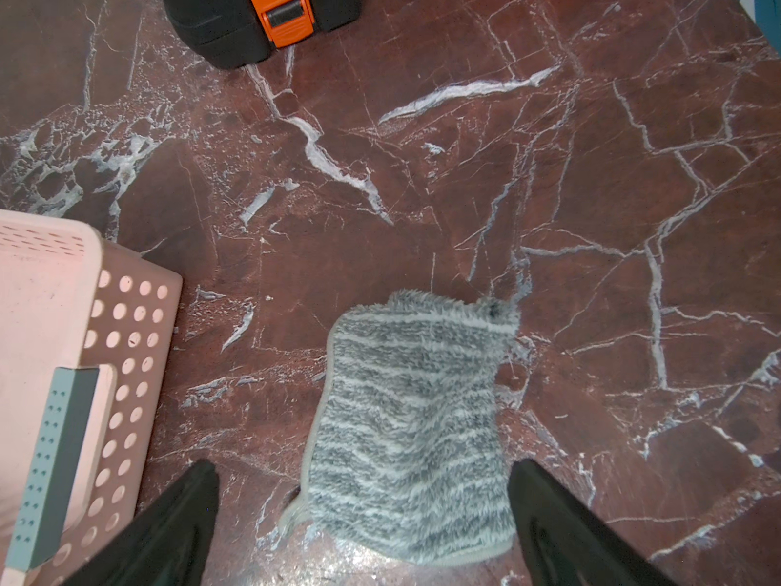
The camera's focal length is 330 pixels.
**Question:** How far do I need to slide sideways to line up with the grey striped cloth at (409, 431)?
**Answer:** right 2.2 cm

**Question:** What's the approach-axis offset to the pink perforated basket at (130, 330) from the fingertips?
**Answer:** about 9.6 cm

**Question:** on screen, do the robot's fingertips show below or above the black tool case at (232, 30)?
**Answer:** below

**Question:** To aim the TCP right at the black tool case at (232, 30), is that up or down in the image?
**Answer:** up

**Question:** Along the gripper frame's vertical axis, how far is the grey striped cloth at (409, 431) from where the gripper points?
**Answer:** down 4.3 cm

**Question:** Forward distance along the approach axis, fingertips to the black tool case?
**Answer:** about 21.1 cm

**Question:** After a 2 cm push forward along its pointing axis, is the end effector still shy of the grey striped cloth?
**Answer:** yes

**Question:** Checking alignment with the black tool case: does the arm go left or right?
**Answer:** left

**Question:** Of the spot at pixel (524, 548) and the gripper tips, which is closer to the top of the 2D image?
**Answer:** the gripper tips

